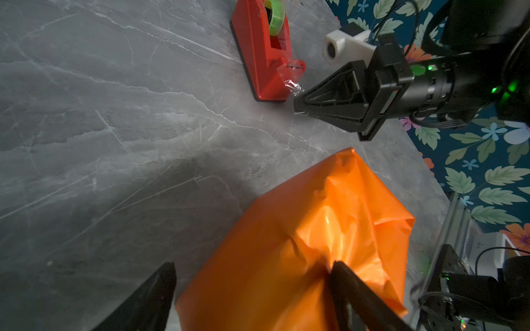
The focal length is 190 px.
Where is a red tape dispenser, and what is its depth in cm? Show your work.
Position in the image: (258, 22)
Endpoints: (241, 57), (290, 40)
Span in pixels = √((290 - 241)² + (57 - 40)²) = 52 px
True span ≈ 7.4 cm
Depth = focal length · true span / span in pixels = 190 · 7.4 / 52 = 27.0 cm
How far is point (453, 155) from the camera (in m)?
0.549
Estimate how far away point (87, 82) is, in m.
0.184
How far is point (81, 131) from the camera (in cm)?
16.9
